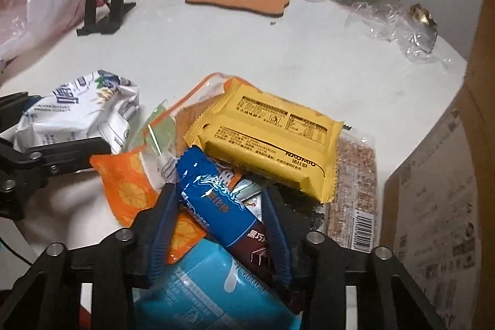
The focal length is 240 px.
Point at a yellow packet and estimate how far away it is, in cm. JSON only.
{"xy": [276, 138], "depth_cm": 14.4}
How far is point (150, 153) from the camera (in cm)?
15.2
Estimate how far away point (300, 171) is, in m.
0.13
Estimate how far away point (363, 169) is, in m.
0.17
